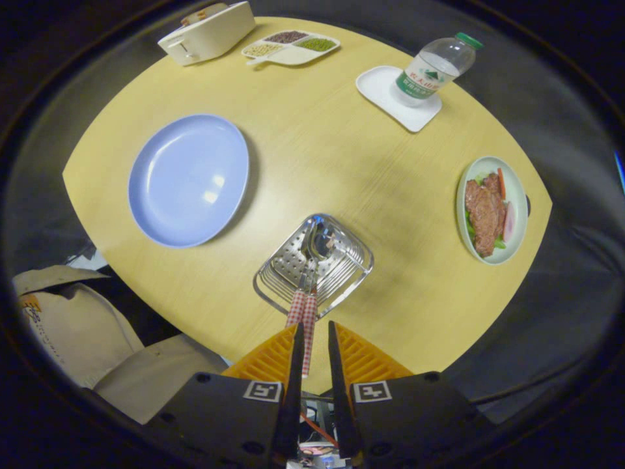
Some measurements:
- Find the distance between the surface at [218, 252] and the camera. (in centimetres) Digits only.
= 28.8
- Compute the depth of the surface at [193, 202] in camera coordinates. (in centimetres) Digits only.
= 27.5
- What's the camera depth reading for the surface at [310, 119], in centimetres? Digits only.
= 27.2
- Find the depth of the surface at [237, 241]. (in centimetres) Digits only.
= 28.7
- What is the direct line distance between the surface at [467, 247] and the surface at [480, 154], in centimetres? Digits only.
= 20.6
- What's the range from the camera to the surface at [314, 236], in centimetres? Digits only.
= 26.6
